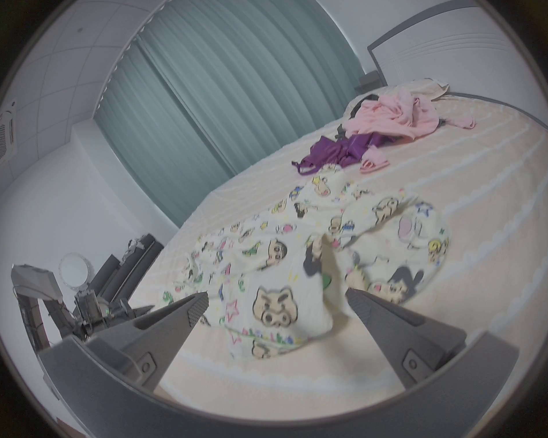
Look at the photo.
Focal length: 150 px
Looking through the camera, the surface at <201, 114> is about 1295 mm away.
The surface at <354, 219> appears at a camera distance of 203 mm.
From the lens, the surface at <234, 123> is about 1343 mm away.
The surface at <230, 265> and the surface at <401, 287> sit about 293 mm from each other.
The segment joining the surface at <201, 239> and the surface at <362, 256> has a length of 522 mm.
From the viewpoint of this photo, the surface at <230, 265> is 304 mm away.
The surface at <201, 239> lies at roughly 521 mm from the camera.
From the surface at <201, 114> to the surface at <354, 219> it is 1789 mm.
